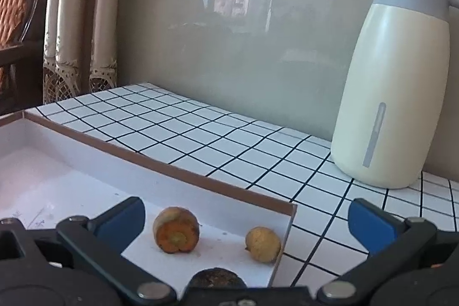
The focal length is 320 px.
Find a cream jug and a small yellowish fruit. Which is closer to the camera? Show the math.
Cream jug: at (403, 92), depth ≈ 33.2 cm
Small yellowish fruit: at (264, 244), depth ≈ 22.8 cm
Compare the depths: 22.8 < 33.2
Answer: small yellowish fruit
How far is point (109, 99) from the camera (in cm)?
54.2
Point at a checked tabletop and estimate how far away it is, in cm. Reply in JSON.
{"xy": [213, 135], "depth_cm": 46.3}
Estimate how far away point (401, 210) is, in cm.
32.8
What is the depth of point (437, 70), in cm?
32.4
